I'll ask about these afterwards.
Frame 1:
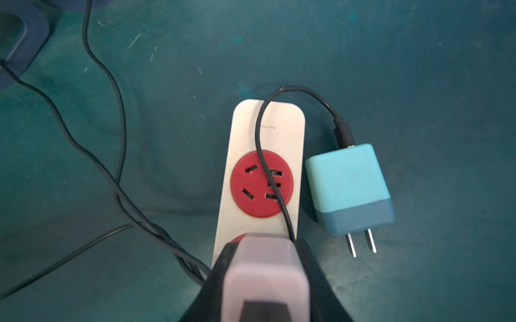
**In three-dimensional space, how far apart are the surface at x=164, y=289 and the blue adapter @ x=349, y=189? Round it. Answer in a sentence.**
The estimated distance from the blue adapter @ x=349, y=189 to the surface at x=164, y=289 is 14 cm.

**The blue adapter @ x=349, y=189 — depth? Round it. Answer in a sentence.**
The distance from the camera to the blue adapter @ x=349, y=189 is 11 cm.

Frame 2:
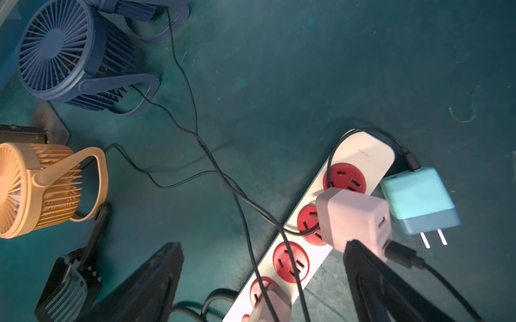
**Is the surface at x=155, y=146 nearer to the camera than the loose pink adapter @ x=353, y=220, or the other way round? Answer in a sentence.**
Of the surface at x=155, y=146 and the loose pink adapter @ x=353, y=220, the one nearer the lens is the loose pink adapter @ x=353, y=220.

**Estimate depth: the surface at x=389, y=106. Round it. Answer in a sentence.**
The distance from the camera to the surface at x=389, y=106 comes out to 19 cm.

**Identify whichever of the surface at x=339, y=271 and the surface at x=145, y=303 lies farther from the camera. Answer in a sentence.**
Between the surface at x=339, y=271 and the surface at x=145, y=303, the object deeper in the scene is the surface at x=339, y=271.

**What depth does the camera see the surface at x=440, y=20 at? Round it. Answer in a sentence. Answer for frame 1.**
From the lens, the surface at x=440, y=20 is about 15 cm away.

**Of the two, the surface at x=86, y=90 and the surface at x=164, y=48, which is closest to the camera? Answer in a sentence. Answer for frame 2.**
In the comparison between the surface at x=86, y=90 and the surface at x=164, y=48, the closer to the camera is the surface at x=86, y=90.

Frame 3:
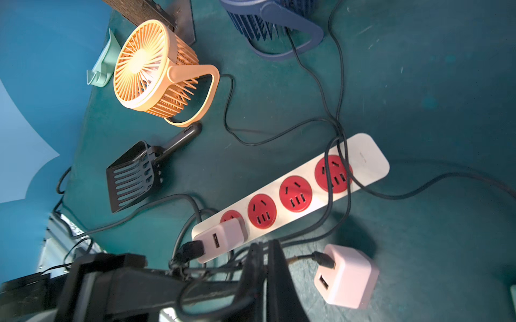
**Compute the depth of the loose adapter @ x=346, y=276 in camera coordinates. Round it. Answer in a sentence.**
The range from the camera to the loose adapter @ x=346, y=276 is 15 cm.

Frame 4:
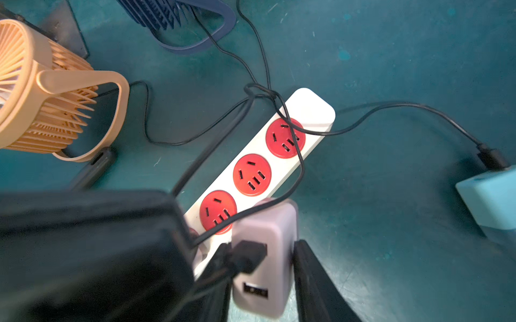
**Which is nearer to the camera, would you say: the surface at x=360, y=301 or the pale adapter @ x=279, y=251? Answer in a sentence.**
Of the surface at x=360, y=301 and the pale adapter @ x=279, y=251, nearest the camera position is the pale adapter @ x=279, y=251.

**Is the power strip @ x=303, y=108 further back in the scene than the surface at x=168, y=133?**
no

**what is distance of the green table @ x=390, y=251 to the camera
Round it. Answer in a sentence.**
The range from the camera to the green table @ x=390, y=251 is 16 cm.

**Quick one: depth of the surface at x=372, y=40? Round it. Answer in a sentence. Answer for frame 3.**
The depth of the surface at x=372, y=40 is 22 cm.

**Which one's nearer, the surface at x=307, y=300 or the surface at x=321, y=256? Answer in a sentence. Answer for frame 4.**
Between the surface at x=307, y=300 and the surface at x=321, y=256, the one that comes first in depth is the surface at x=307, y=300.

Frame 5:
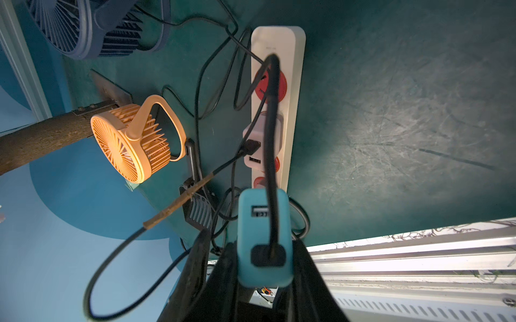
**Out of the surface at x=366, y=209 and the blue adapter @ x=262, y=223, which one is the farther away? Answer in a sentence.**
Between the blue adapter @ x=262, y=223 and the surface at x=366, y=209, the one that lies farther from the camera is the surface at x=366, y=209.

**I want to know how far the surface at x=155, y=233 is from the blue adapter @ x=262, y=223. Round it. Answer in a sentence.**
The real-world distance between the surface at x=155, y=233 and the blue adapter @ x=262, y=223 is approximately 80 cm.

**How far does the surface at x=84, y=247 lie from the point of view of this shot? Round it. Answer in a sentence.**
The surface at x=84, y=247 has a depth from the camera of 60 cm.

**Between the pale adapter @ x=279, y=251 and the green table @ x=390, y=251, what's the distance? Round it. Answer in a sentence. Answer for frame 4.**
The Euclidean distance from the pale adapter @ x=279, y=251 to the green table @ x=390, y=251 measures 15 cm.

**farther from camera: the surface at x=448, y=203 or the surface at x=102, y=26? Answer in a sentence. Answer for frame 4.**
Of the surface at x=448, y=203 and the surface at x=102, y=26, the more distant from the viewpoint is the surface at x=102, y=26.

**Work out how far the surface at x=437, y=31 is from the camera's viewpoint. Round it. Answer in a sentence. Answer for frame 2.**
From the lens, the surface at x=437, y=31 is about 18 cm away.

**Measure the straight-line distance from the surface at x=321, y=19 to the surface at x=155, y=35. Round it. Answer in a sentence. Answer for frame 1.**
The real-world distance between the surface at x=321, y=19 and the surface at x=155, y=35 is approximately 15 cm.

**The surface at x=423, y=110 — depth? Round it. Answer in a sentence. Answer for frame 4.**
Along the camera's viewing axis, the surface at x=423, y=110 is 18 cm out.

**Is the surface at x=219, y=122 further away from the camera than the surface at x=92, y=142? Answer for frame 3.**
no

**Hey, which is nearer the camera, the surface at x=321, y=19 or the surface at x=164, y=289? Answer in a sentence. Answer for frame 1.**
Between the surface at x=321, y=19 and the surface at x=164, y=289, the one that comes first in depth is the surface at x=164, y=289.

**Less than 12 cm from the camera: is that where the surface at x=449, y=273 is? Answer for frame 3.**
no

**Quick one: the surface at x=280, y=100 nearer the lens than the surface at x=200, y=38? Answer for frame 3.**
yes

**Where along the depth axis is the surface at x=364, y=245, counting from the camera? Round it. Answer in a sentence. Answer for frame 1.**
From where the picture was taken, the surface at x=364, y=245 is about 13 cm away.

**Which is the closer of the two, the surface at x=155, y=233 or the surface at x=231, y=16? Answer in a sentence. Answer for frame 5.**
Looking at the surface at x=155, y=233 and the surface at x=231, y=16, the camera sits closer to the surface at x=231, y=16.

